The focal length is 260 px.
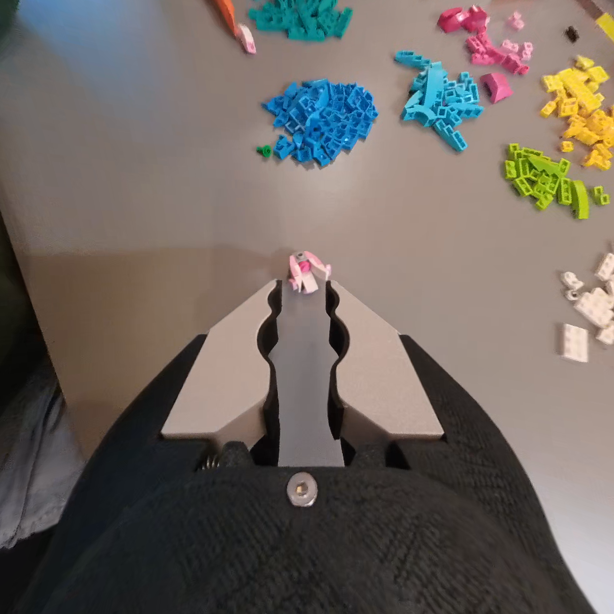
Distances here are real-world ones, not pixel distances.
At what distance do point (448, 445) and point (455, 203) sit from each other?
0.21m

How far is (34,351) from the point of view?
0.20m

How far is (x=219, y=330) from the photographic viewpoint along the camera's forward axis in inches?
3.83

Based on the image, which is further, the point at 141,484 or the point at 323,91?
the point at 323,91

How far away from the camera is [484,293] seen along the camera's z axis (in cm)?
19.5

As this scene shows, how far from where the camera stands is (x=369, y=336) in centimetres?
9.4

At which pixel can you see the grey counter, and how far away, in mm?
(160,196), 186 mm

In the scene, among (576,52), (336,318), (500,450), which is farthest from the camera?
(576,52)

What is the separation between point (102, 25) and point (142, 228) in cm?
18.9

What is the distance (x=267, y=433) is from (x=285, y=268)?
10.5 centimetres

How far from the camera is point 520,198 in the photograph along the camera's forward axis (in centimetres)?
21.9

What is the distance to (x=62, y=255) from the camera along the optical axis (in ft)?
0.56

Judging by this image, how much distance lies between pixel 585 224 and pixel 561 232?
0.03 m

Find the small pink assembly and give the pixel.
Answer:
(305,276)

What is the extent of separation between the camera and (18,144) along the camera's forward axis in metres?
0.18

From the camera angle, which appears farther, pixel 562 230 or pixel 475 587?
pixel 562 230

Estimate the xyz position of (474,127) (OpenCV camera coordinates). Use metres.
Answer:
(0.147, -0.158, 0.232)

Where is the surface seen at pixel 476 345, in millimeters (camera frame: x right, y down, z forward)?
(118, 26, 185)

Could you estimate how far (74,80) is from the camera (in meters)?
0.20
